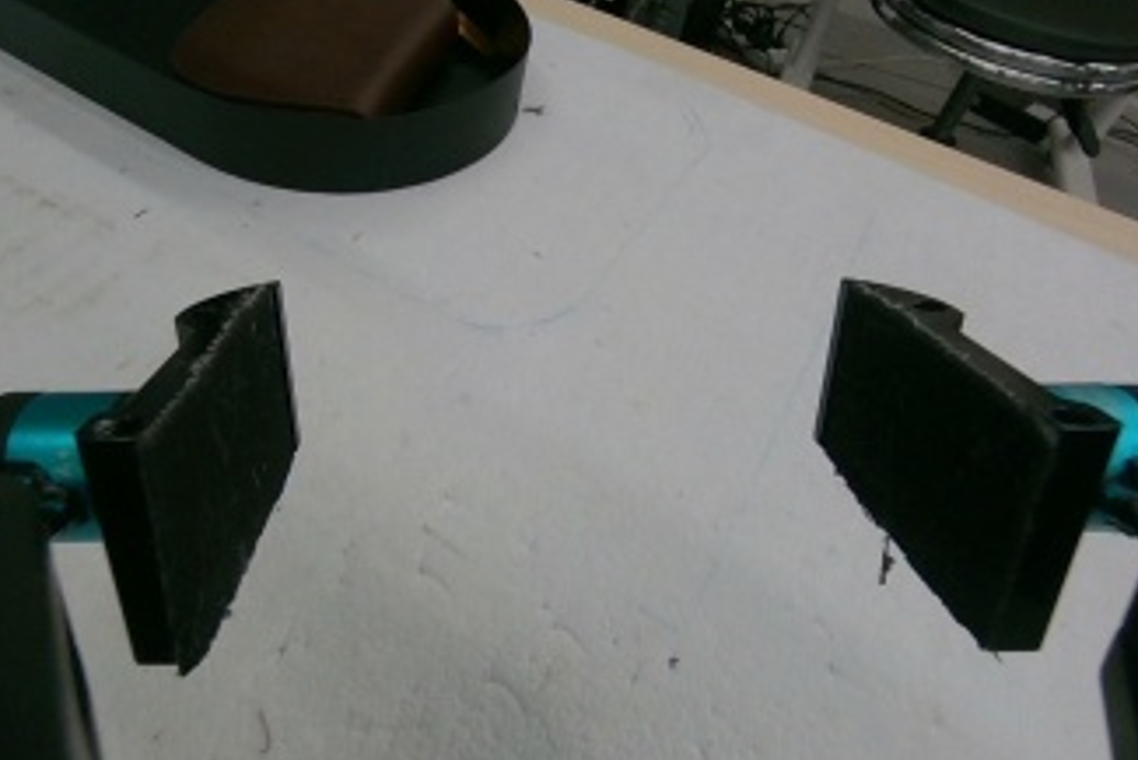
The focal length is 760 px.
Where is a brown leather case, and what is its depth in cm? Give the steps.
Location: (323, 36)
Edges: (199, 19), (445, 54)
Size in the image = √((445 − 199)² + (54 − 19)²) = 248 px
True size ≈ 9.3 cm
Distance = focal length × true size ÷ size in the image = 760 × 9.3 ÷ 248 = 28.5 cm
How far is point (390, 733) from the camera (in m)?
0.155
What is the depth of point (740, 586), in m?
0.185
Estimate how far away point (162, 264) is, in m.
0.236
